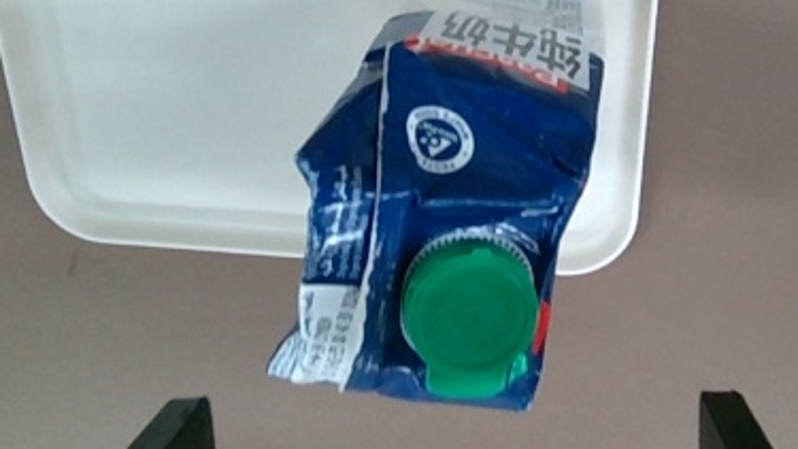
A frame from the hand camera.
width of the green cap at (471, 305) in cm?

3.0 cm

